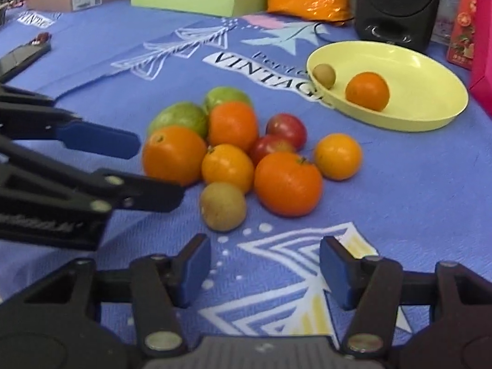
> Of the phone and the brown kiwi, which lies nearer to the camera?
the brown kiwi
> I'm wondering whether the brown kiwi is less wide than 1 centimeter.
no
> what depth is the yellow plate at
[cm]
37.6 centimeters
> The yellow plate at (430, 83) to the brown kiwi at (223, 206), how far (cm)?
32.0 centimeters
